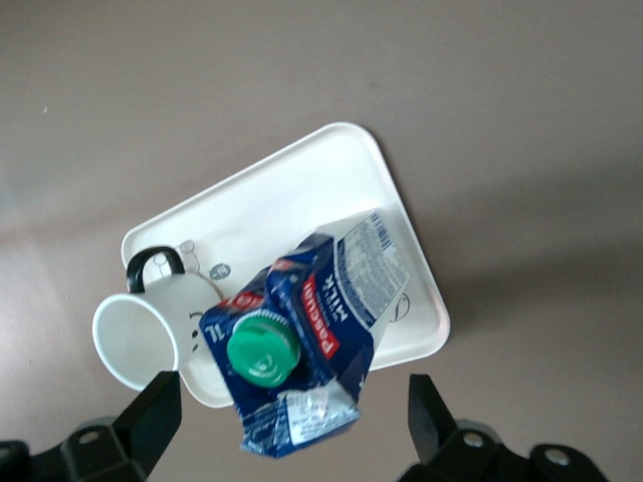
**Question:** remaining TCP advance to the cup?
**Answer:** Roughly 0.234 m

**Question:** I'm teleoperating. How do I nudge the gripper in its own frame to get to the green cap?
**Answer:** Left 0.016 m; up 0.015 m; forward 0.005 m

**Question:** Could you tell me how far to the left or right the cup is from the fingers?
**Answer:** Left 0.172 m

